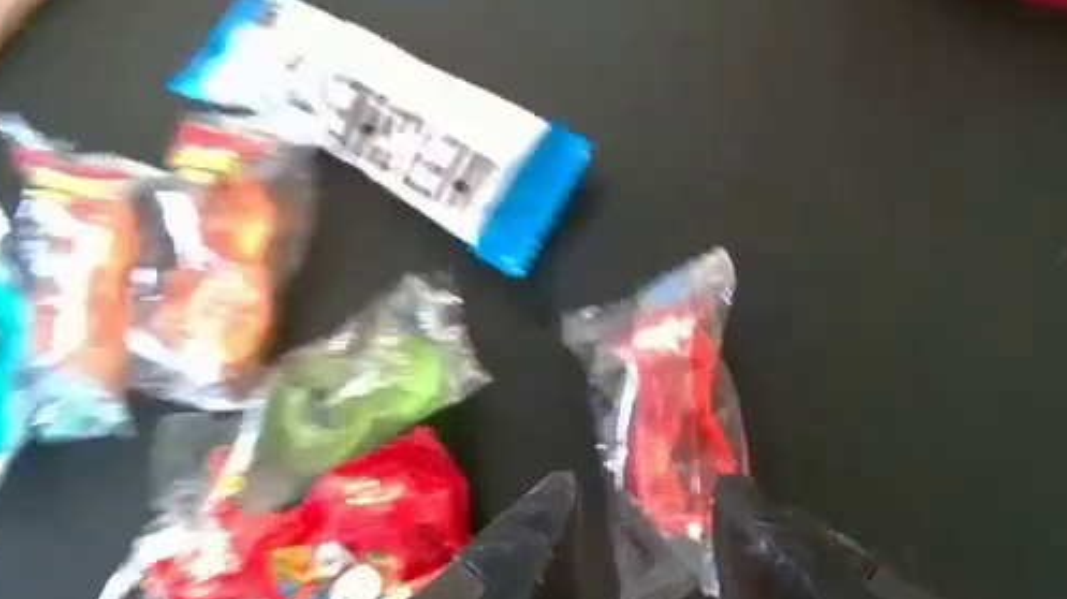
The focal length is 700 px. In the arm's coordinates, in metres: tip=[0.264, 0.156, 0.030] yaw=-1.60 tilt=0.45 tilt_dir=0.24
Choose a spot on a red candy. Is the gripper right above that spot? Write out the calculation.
Red candy: at (651, 563)
Where the gripper would land: (659, 498)
Gap right in the image ≈ -0.003 m
Gap up in the image ≈ -0.016 m
Image right, in the arm's axes = (cos(yaw), sin(yaw)) = (cos(-1.60), sin(-1.60)) = (-0.029, -1.000)
Image up, in the arm's axes = (-sin(yaw), cos(yaw)) = (1.000, -0.029)
Move = gap right * image right + gap up * image up = -0.003 * (-0.029, -1.000) + (-0.016) * (1.000, -0.029) = (-0.016, 0.003) m
Goal = tip + move = (0.264, 0.156) + (-0.016, 0.003) = (0.248, 0.159) m
Length of the move = sqrt((-0.016)^2 + 0.003^2) = 0.016 m
Lined up (within 0.02 m)? 0.016 < 0.02, so yes
